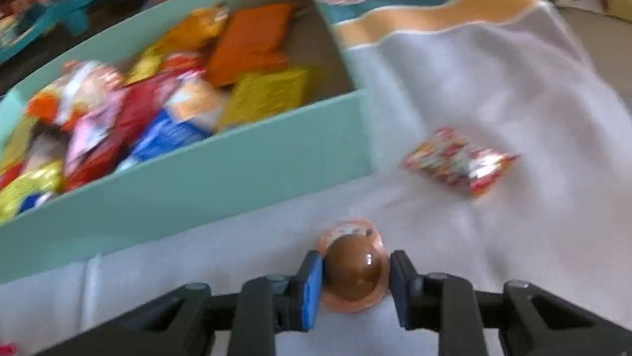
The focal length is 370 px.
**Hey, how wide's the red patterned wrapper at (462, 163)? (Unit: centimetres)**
Around 2.6 cm, I'd say.

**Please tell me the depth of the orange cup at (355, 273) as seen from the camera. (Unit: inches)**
Looks like 5.2 in.

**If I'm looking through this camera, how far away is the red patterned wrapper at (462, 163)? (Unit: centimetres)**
Somewhere near 19.9 cm.

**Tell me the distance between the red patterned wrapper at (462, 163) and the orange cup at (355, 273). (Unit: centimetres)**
About 9.8 cm.

